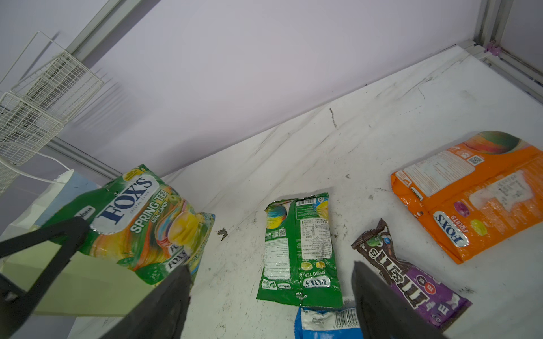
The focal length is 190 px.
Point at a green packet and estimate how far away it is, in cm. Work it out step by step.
Position in the image: (298, 280)
Edge pixels: (264, 259), (333, 250)
Size in pixels = √((333 - 264)² + (259 - 250)²) = 70 px
True size ≈ 11.6 cm
Distance from the camera = focal length · true size / size in pixels = 190 · 11.6 / 70 = 31.5 cm
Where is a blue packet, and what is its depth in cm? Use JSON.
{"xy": [315, 324], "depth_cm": 25.8}
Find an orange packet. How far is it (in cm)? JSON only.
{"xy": [472, 191], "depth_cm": 23.5}
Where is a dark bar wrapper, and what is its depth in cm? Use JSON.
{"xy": [434, 301], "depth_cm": 21.3}
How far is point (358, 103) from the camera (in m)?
0.452
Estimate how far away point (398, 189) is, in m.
0.300
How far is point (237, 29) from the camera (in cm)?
40.8
